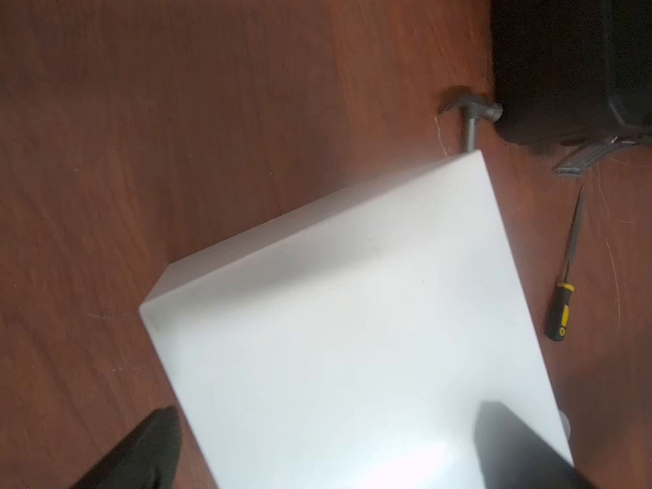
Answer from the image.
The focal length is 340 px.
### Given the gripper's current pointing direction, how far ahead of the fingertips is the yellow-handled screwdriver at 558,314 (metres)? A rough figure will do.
About 0.23 m.

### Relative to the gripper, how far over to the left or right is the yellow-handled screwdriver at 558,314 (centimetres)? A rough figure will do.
Right: 25 cm.

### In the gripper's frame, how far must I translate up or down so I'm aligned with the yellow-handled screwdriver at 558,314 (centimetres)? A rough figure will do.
Down: 17 cm.

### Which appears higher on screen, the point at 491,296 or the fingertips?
The point at 491,296.

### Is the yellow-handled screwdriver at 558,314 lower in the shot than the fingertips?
No.

